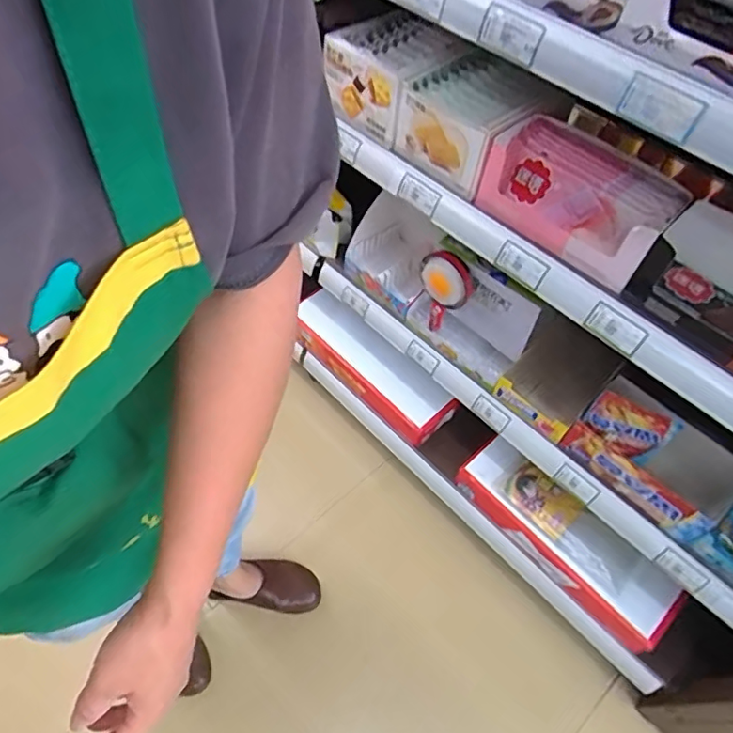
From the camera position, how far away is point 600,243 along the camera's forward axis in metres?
0.597

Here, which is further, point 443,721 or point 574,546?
point 443,721

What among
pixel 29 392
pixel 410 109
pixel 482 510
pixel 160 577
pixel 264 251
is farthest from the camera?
pixel 482 510

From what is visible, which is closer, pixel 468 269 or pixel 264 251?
pixel 264 251

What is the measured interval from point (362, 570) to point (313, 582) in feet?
0.436

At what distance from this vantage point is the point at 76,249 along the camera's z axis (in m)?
0.178

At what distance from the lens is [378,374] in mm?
1105

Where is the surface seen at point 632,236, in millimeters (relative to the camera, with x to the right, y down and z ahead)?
(273, -133, 558)

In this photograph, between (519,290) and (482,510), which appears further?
(482,510)

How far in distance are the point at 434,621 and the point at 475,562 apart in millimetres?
141

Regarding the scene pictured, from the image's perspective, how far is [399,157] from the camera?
707 millimetres

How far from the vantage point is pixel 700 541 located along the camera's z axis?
0.714m

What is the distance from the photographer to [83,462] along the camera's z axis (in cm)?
34.6

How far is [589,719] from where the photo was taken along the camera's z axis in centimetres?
97.3

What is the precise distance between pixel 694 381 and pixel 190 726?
1016mm

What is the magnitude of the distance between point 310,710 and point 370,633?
0.173 meters

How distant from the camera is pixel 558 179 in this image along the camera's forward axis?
61.8cm

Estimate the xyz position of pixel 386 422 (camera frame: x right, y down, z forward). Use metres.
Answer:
(0.041, 0.112, 1.094)

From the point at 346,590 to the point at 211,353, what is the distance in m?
0.951

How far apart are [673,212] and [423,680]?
0.926 metres

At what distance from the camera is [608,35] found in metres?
0.455

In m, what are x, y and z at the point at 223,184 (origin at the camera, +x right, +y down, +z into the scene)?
(-0.053, -0.068, 0.203)

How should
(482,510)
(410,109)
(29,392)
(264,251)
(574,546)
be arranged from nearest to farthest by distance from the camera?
(29,392) < (264,251) < (410,109) < (574,546) < (482,510)
